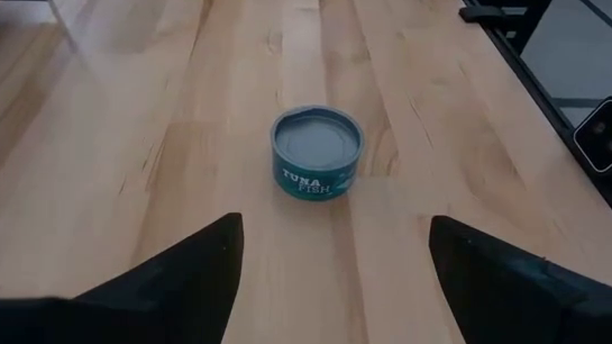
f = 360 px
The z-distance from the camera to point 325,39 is 412 millimetres.
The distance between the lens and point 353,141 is 257 millimetres.
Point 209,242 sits 84 millimetres from the camera.
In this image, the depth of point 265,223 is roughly 252 millimetres.
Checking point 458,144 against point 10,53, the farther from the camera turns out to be point 10,53.
